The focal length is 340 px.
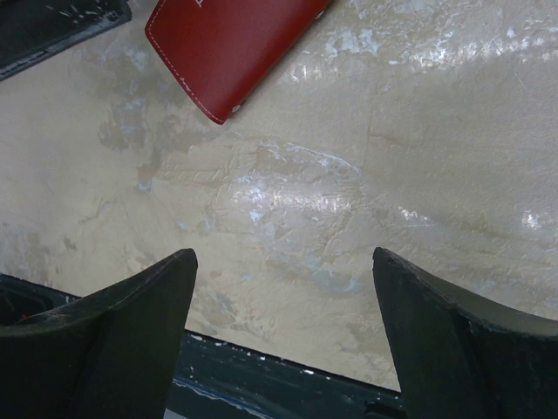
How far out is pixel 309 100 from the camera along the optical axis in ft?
0.660

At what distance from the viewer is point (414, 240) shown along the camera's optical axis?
7.81 inches

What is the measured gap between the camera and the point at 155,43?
8.29 inches

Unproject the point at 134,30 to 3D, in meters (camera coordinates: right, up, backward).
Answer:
(-0.109, 0.133, -0.245)

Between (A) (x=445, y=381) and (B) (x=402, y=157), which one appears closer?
(A) (x=445, y=381)

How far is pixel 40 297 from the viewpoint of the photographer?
44.8cm

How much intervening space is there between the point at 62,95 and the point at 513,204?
359 mm

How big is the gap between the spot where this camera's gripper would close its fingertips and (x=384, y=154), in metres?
0.087

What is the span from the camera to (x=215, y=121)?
8.61 inches

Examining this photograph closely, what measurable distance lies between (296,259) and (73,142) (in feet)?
0.795

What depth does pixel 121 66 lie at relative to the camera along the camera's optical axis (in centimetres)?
26.1

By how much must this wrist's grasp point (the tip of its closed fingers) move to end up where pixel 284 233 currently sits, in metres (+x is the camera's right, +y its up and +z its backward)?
(0.001, 0.005, -0.090)

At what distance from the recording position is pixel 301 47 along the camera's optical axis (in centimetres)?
19.4

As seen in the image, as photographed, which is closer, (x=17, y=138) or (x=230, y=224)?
(x=230, y=224)

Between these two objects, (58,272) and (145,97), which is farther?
(58,272)

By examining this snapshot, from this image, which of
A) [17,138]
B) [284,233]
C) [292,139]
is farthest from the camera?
[17,138]

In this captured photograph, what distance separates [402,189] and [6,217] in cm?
48.6

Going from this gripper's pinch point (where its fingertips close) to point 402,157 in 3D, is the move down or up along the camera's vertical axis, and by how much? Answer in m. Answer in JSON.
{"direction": "up", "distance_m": 0.049}

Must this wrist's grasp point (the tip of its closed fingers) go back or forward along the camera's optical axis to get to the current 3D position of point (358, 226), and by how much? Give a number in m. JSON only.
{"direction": "forward", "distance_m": 0.063}

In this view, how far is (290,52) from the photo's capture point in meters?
0.197

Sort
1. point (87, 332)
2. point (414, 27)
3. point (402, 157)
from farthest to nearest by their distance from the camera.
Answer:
point (402, 157) > point (414, 27) > point (87, 332)

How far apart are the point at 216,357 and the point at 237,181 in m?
0.174

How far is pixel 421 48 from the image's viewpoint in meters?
0.167

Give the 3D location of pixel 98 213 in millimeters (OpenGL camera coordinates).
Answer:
(-184, 1, -336)

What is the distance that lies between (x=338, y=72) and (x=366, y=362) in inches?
7.61

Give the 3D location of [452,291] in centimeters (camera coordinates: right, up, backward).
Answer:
(4.6, -2.1, -9.3)

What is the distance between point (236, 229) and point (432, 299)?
18.7 centimetres
